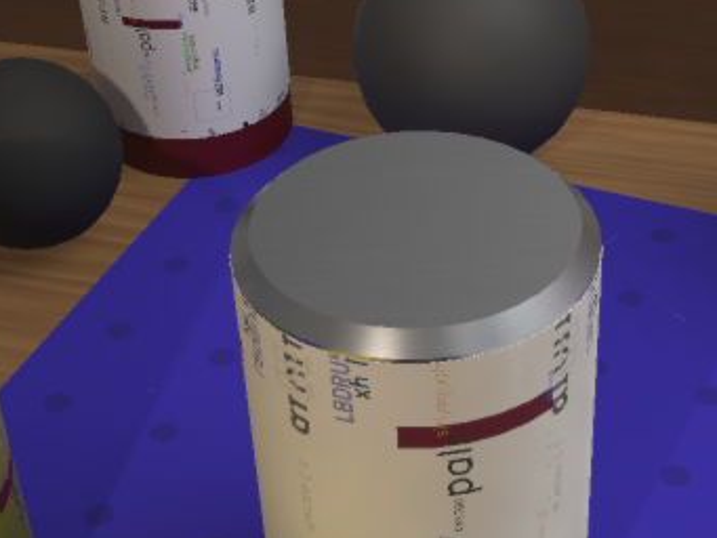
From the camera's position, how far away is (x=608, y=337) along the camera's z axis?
0.474 metres

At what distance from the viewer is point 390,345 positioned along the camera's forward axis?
1.013 ft

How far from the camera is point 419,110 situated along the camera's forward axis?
0.504 m

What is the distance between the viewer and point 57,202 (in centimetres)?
49.0

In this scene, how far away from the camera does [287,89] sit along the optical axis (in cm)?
55.6

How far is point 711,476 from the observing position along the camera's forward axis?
1.404ft

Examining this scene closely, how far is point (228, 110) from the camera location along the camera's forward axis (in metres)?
0.535

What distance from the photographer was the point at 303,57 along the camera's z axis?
2369mm
